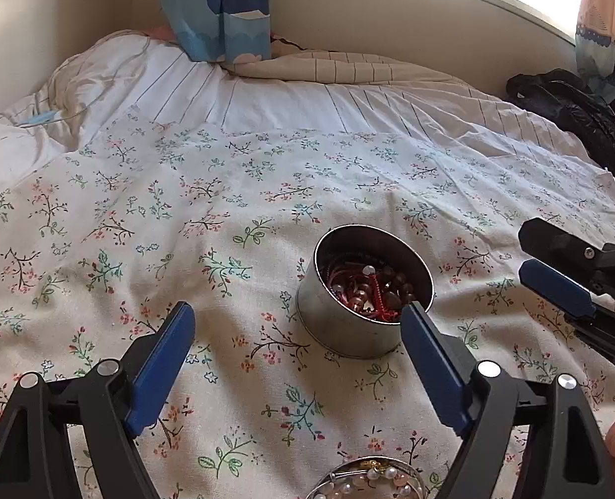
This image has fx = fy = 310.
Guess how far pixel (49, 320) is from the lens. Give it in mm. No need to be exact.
171 mm
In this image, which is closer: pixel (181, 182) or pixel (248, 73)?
pixel (181, 182)
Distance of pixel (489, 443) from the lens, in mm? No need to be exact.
49 mm
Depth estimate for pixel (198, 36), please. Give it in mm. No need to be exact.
657 mm
